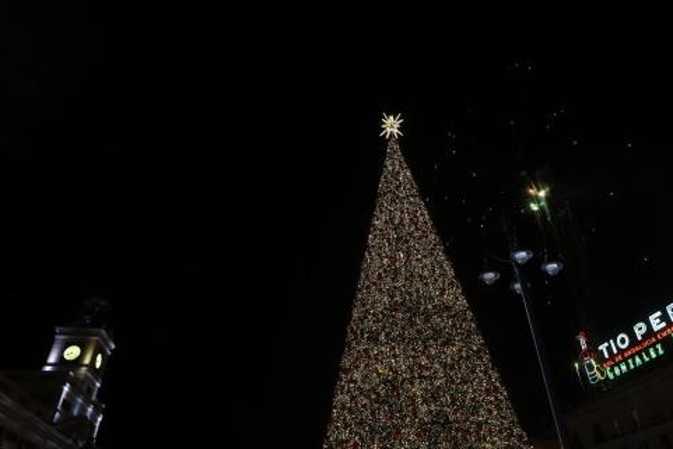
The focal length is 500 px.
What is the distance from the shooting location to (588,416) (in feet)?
129

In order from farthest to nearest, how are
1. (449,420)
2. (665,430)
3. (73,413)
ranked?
(73,413)
(665,430)
(449,420)

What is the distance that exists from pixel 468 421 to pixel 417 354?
8.33ft

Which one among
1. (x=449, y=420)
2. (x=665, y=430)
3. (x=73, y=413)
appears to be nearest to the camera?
(x=449, y=420)

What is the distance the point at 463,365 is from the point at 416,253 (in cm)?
388

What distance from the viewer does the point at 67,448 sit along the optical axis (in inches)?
1624

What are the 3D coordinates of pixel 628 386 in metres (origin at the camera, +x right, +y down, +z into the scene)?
(21.62, 11.98, 35.57)

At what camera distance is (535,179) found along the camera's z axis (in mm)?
10371

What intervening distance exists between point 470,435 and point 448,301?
4188 millimetres

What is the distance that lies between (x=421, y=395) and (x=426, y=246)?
4741 millimetres

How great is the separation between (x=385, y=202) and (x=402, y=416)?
7.00 metres

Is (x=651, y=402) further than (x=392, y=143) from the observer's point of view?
Yes

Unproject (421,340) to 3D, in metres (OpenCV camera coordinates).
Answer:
(2.79, 3.74, 15.87)

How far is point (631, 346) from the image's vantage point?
115 ft

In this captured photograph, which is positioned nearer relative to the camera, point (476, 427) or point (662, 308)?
point (476, 427)

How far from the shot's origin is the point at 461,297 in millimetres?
15914

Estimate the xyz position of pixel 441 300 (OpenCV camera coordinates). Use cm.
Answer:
(346, 247, 1606)

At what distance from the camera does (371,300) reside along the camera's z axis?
1638 cm

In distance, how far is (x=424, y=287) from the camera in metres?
16.2

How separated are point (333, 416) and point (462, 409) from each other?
4035 millimetres

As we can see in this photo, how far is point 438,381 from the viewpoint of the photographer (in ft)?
51.0

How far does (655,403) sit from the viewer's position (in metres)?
33.8

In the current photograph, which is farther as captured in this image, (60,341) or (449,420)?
(60,341)
